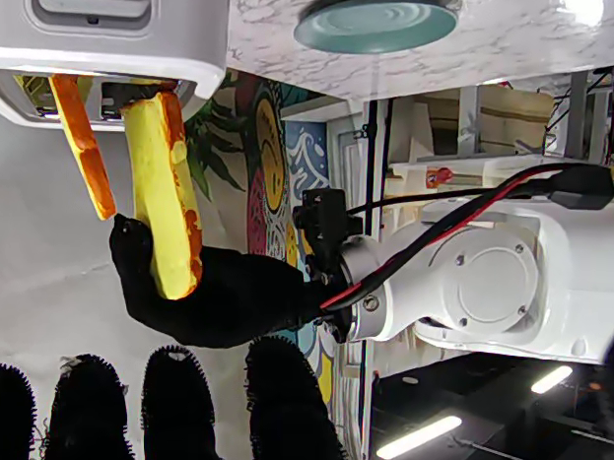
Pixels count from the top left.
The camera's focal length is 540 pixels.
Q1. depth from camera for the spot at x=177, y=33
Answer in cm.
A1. 23.6

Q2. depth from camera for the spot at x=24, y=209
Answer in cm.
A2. 87.1

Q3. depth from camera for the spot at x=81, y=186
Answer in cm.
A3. 94.9

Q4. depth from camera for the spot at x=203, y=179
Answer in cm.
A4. 116.2

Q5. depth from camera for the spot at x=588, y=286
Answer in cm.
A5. 38.8

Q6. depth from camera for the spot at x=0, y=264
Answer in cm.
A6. 82.1

